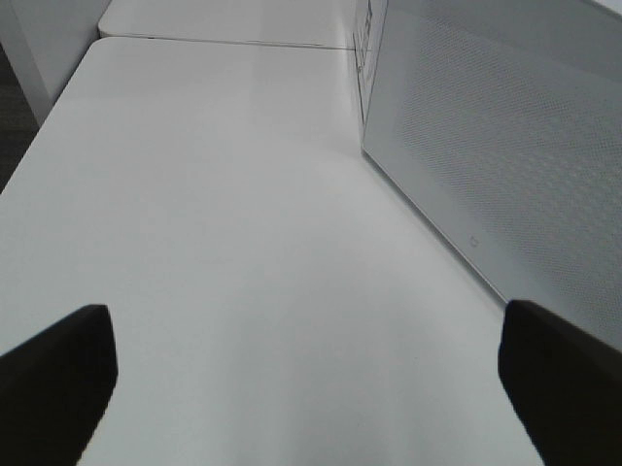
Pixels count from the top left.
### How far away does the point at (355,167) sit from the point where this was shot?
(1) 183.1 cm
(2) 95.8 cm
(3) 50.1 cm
3

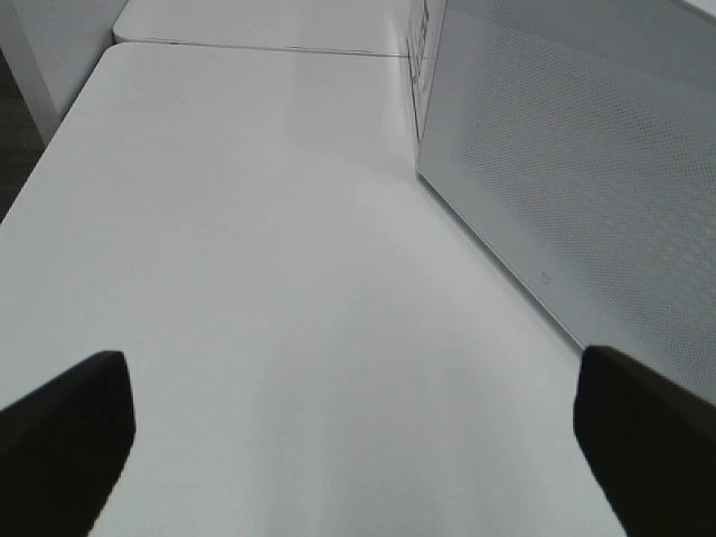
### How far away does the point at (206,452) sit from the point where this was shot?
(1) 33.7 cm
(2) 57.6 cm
1

